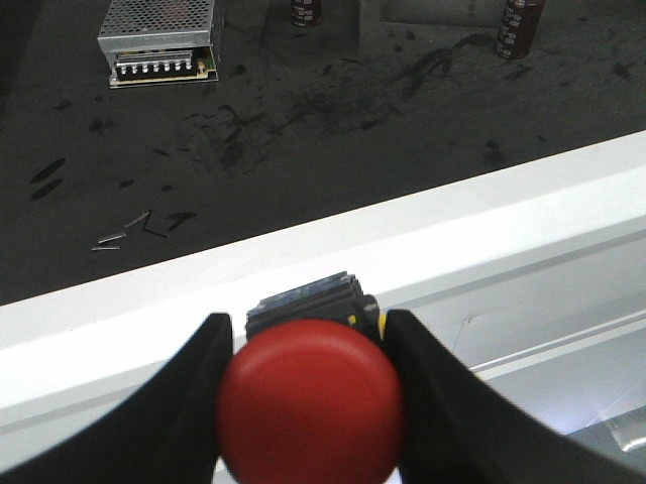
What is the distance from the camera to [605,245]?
0.331m

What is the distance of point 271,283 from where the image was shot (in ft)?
0.926

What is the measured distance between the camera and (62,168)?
387mm

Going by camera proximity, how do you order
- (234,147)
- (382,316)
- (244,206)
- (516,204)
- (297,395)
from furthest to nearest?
(234,147) → (244,206) → (516,204) → (382,316) → (297,395)

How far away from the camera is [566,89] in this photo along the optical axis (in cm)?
41.0

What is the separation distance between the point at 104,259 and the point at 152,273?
0.204 feet

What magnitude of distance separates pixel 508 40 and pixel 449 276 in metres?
0.243

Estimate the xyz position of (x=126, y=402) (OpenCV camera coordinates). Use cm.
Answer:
(-2.9, 2.9, 7.9)

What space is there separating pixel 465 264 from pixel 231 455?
23.5 centimetres

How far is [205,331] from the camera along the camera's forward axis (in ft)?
0.340

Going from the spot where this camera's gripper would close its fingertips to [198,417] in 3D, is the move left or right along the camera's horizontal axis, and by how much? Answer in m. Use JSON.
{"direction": "left", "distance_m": 0.018}

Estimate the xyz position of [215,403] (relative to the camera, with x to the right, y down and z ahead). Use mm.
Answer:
(-18, 34, 92)

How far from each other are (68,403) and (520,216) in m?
0.278

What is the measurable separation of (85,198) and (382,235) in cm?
21.8

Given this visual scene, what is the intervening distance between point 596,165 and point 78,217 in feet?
1.152

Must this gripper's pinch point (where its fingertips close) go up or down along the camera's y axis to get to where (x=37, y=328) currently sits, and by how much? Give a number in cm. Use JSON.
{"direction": "down", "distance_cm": 2.7}

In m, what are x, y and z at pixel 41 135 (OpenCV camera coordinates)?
(-0.221, -0.070, 0.414)

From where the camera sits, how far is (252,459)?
8.8 centimetres

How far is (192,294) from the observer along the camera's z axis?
0.278 metres

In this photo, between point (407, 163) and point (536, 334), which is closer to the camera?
point (407, 163)

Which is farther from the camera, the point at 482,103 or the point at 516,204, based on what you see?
the point at 482,103

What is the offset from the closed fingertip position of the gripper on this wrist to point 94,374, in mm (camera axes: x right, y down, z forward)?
(-114, 51, 142)

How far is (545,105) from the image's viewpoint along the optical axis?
1.311 ft

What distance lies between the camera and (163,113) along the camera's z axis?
422mm

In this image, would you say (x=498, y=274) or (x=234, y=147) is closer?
(x=498, y=274)

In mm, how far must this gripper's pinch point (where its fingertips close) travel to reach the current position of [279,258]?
172

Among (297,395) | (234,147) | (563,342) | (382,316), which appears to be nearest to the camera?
(297,395)
